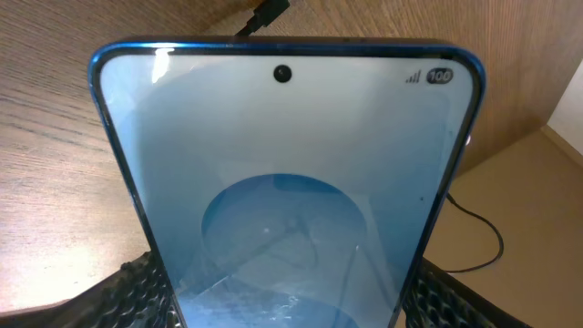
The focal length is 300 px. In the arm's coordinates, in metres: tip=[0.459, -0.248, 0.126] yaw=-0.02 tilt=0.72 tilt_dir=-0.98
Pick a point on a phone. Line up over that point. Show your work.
Phone: pixel (288, 138)
Going straight down, the gripper lands at: (289, 269)
Gap right in the picture ≈ 0.007 m
Gap up in the picture ≈ 0.049 m
Picture right, in the arm's axes = (cos(yaw), sin(yaw)) = (cos(-0.02), sin(-0.02)) = (1.000, -0.020)
Picture up, in the arm's axes = (-sin(yaw), cos(yaw)) = (0.020, 1.000)
Move = gap right · picture right + gap up · picture up = 0.007 · (1.000, -0.020) + 0.049 · (0.020, 1.000) = (0.008, 0.049) m
Target = tip + move = (0.459, -0.248) + (0.008, 0.049) = (0.467, -0.199) m
Length of the move = √(0.008² + 0.049²) = 0.050 m
Lined up to begin with (within 0.02 m)? 0.050 ≥ 0.02, so no
